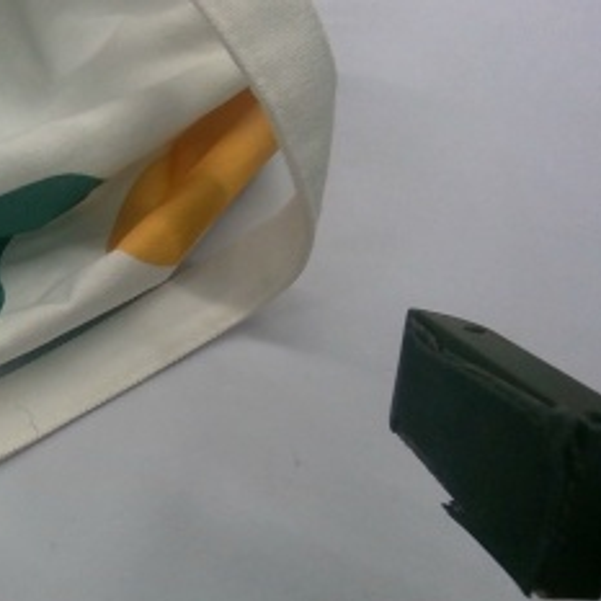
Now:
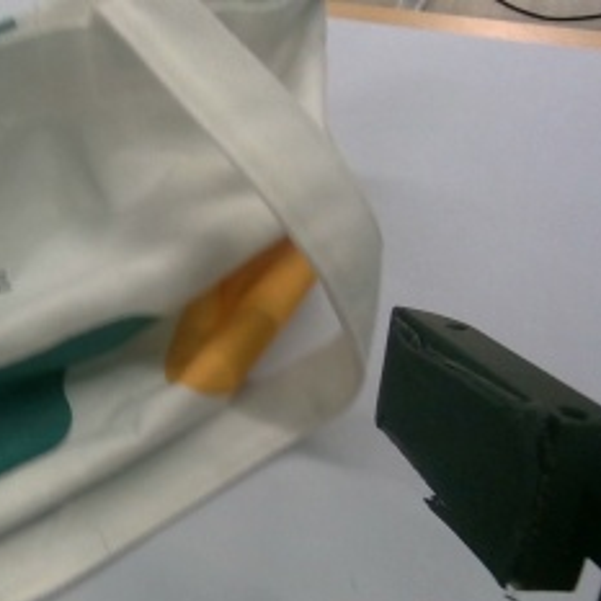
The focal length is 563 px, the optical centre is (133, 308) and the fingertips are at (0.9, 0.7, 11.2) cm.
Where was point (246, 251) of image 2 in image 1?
[197, 106]
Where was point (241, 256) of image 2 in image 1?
[191, 112]
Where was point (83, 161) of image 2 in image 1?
[21, 17]
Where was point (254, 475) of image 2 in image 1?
[196, 355]
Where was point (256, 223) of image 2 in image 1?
[209, 77]
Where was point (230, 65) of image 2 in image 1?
out of view
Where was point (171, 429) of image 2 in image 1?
[108, 299]
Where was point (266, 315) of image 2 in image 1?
[218, 184]
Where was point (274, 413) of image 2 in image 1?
[221, 292]
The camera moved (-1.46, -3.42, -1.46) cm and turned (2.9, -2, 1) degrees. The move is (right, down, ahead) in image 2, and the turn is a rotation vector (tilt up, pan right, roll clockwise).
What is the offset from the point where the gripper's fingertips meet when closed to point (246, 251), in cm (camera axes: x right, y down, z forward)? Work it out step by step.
Same point in image 1: (197, 106)
Lens distortion: small
Corrected for the turn = (197, 106) rotated by (-2.9, 2, -1) degrees = (213, 136)
Shift in y = 136 - 251 = -115 px
Pixels from centre = 136 - 308 = -172 px
Depth = (focal length × move down - pixels from centre × move ahead) / shift = (563 × (-3.42) - (-172) × (-1.46)) / (-115) = (-1925.46 - 251.12) / (-115) = -2176.58 / (-115) = 18.9 cm
Right of the camera = (x - centre x) × depth / focal length = (246 - 133) × 18.9 / 563 = 3.8 cm
Down from the camera = (y - centre y) × depth / focal length = (251 - 308) × 18.9 / 563 = -1.9 cm
Offset = (right, down, depth) - fingertips = (3.8, -1.9, 18.9) - (0.9, 0.7, 11.2) = (2.9, -2.6, 7.7) cm
Is that point where the fingertips would close? no
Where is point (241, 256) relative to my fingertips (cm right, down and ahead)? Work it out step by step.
Same point in image 1: (191, 112)
Lens distortion: small
Corrected for the turn = (191, 112) rotated by (-2.9, 2, -1) degrees = (207, 142)
Shift in y = 142 - 256 = -114 px
Pixels from centre = 142 - 308 = -166 px
Depth = (focal length × move down - pixels from centre × move ahead) / shift = (563 × (-3.42) - (-166) × (-1.46)) / (-114) = (-1925.46 - 242.36) / (-114) = -2167.82 / (-114) = 19.0 cm
Right of the camera = (x - centre x) × depth / focal length = (241 - 133) × 19.0 / 563 = 3.6 cm
Down from the camera = (y - centre y) × depth / focal length = (256 - 308) × 19.0 / 563 = -1.8 cm
Offset = (right, down, depth) - fingertips = (3.6, -1.8, 19.0) - (0.9, 0.7, 11.2) = (2.7, -2.5, 7.8) cm
Is that point where the fingertips would close? no
